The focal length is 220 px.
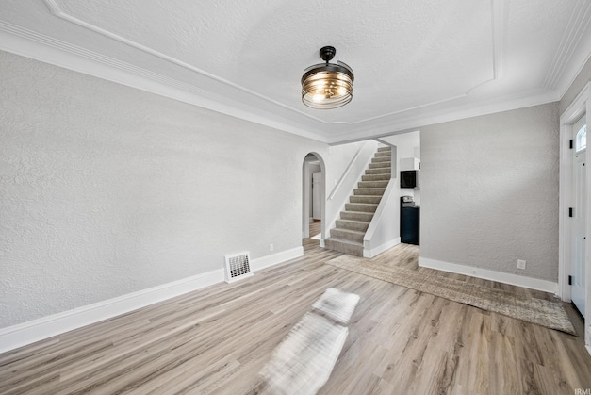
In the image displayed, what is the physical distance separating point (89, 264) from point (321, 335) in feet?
7.78

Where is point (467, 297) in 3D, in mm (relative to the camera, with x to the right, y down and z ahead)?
(2109, 1225, 2684)

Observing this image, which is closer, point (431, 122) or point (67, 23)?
point (67, 23)

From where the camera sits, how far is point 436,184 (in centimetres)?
366

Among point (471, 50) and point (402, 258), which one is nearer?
point (471, 50)

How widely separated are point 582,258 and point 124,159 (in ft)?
16.2

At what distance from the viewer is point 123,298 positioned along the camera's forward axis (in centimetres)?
237

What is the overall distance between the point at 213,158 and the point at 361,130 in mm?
2953

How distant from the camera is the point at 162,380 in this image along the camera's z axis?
155 cm

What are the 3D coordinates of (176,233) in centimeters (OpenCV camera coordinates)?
(-150, 45, 275)

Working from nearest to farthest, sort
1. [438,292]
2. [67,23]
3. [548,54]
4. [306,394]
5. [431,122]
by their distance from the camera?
[306,394], [67,23], [548,54], [438,292], [431,122]

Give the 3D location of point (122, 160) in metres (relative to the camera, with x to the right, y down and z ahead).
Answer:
(-1.86, -0.40, 2.35)

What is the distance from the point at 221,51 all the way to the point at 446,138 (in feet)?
11.6

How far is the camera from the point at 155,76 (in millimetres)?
2482

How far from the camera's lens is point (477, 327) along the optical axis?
2.10 metres

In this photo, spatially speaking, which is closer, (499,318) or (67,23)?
(67,23)

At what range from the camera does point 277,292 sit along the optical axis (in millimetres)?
2867

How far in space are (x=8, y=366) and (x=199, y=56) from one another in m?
2.98

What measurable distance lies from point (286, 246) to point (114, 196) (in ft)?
8.97

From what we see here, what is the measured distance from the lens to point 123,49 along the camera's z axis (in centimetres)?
205

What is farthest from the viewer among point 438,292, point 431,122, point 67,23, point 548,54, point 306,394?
point 431,122

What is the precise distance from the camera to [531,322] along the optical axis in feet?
7.05

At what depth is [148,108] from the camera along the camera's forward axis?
252 centimetres
